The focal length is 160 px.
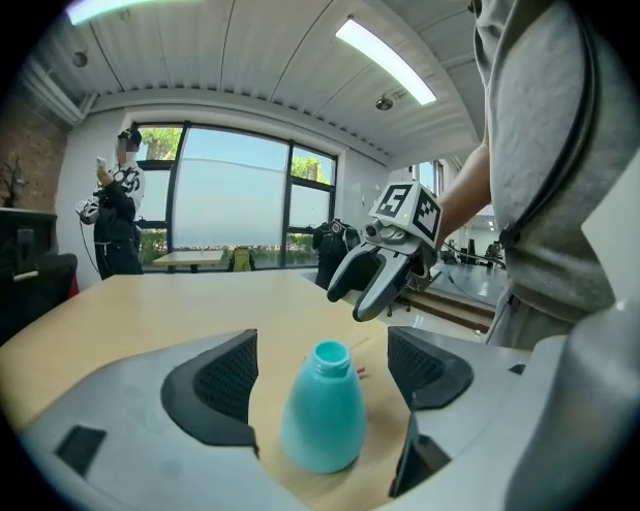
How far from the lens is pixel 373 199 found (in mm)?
2577

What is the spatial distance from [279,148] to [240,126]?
0.760 metres

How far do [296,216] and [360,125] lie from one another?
2.040 meters

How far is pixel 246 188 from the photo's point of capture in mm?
2261

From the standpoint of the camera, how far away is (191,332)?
299 mm

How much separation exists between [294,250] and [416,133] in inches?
123.41

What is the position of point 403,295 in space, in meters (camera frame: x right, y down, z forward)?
(1.374, 0.668, 2.343)

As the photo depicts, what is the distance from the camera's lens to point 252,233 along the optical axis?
7.973 feet

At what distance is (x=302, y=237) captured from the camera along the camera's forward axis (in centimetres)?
286.7

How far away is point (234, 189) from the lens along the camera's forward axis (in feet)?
7.109

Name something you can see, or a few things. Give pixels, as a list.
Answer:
- bottle (324, 429)

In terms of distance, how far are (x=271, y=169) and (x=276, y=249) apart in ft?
4.539

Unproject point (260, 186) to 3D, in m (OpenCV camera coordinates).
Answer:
(-0.991, -1.141, 2.362)

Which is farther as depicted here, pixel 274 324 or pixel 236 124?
pixel 236 124

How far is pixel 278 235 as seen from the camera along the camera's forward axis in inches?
104.77

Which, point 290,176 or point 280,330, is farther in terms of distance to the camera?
point 290,176

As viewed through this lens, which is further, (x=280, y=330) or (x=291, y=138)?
(x=291, y=138)

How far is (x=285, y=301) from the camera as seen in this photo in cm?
52.9
